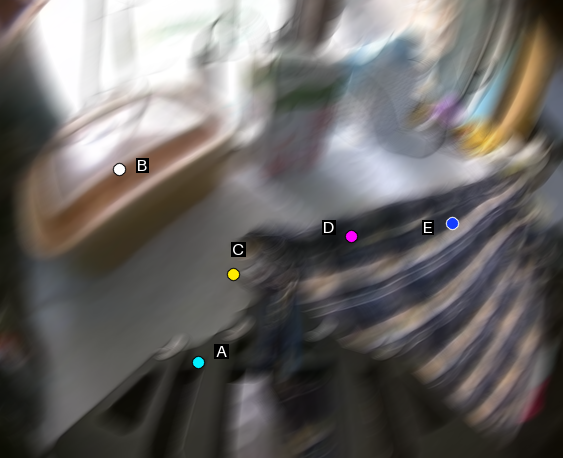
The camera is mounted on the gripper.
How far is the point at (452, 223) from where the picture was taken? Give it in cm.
15.4
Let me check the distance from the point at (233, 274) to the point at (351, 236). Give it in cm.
8.2
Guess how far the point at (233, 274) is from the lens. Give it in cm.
13.5
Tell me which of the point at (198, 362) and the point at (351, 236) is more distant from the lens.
point at (351, 236)
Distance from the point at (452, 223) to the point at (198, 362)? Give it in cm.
21.8
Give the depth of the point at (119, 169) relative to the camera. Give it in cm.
9.8
